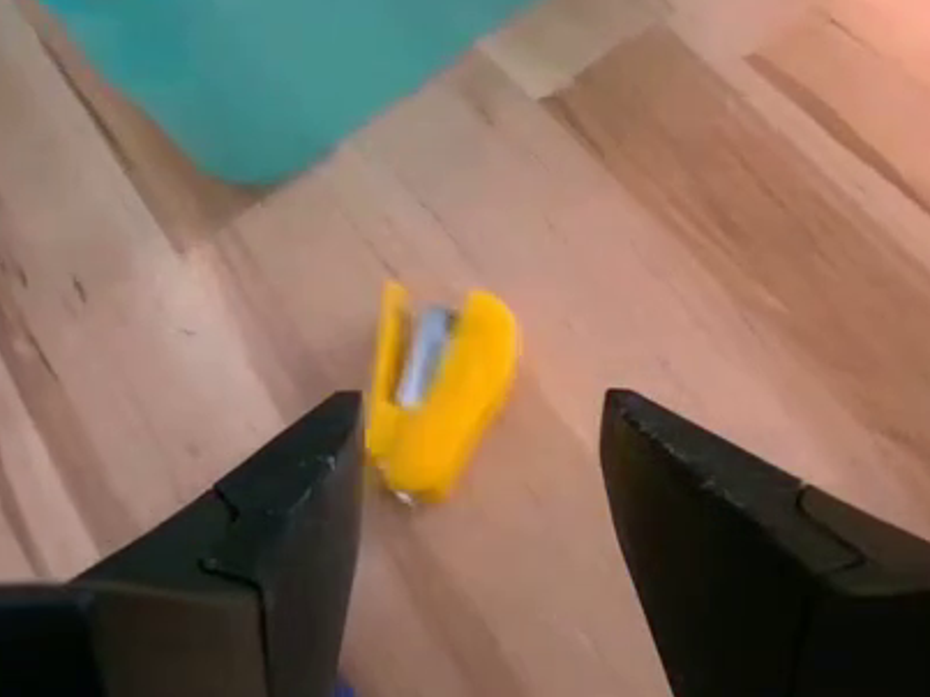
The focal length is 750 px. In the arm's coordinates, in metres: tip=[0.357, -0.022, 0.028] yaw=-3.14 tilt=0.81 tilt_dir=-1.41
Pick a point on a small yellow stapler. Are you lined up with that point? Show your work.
Small yellow stapler: pixel (444, 393)
Going straight down, the gripper lands at: (507, 476)
Offset right in the image: about -0.010 m
Offset up in the image: about 0.012 m
Image right, in the arm's axes = (cos(yaw), sin(yaw)) = (cos(-3.14), sin(-3.14)) = (-1.000, -0.002)
Image up, in the arm's axes = (-sin(yaw), cos(yaw)) = (0.002, -1.000)
Move = offset right * image right + offset up * image up = -0.010 * (-1.000, -0.002) + 0.012 * (0.002, -1.000) = (0.010, -0.012) m
New position = tip + move = (0.357, -0.022) + (0.010, -0.012) = (0.367, -0.034) m
Distance to move = sqrt(0.010^2 + (-0.012)^2) = 0.016 m
Lined up (within 0.02 m)? 0.016 < 0.02, so yes
